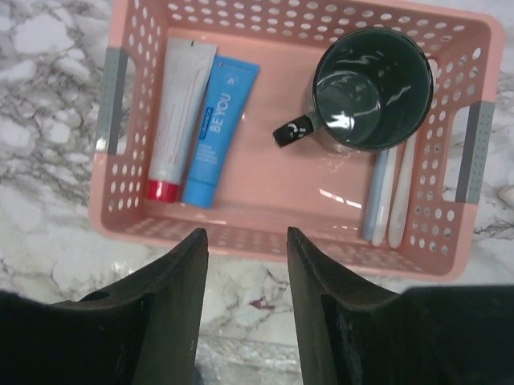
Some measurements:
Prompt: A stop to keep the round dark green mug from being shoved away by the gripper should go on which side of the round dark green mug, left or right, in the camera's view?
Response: right

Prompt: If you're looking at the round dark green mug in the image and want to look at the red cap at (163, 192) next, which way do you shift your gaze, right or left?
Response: left

